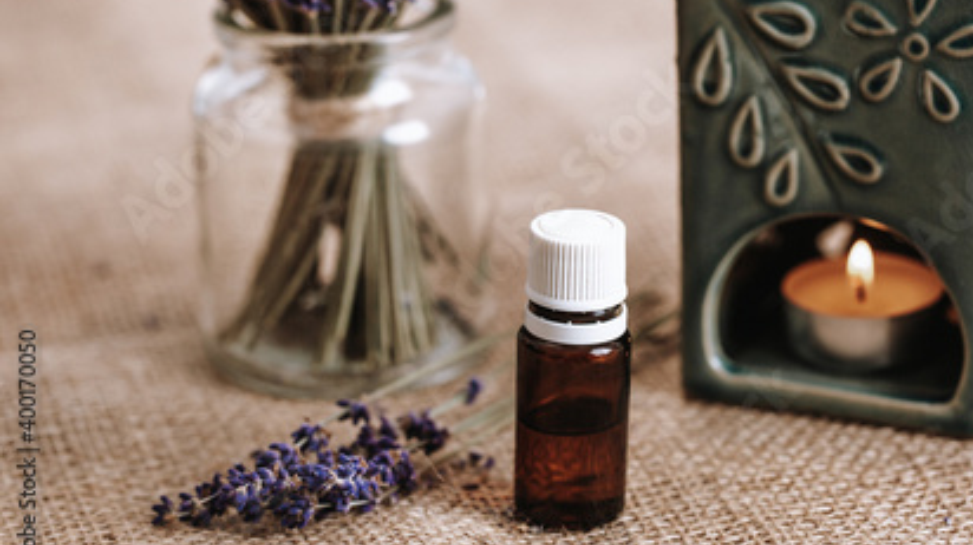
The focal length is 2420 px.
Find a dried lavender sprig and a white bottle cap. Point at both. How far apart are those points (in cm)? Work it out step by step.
Dried lavender sprig: pixel (324, 470), depth ≈ 52.1 cm
White bottle cap: pixel (577, 274), depth ≈ 50.1 cm
Gap across the image ≈ 6.9 cm
Depth gap = 52.1 - 50.1 = 2.0 cm
Total distance = sqrt(gap across the image^2 + depth gap^2) = sqrt(6.9^2 + 2.0^2) = 7.2 cm
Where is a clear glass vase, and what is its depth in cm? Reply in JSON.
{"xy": [341, 201], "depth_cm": 58.4}
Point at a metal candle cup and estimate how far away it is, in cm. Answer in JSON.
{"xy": [860, 312], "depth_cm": 58.2}
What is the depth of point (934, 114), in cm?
53.6
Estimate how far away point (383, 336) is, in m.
0.591
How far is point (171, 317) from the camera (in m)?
0.634
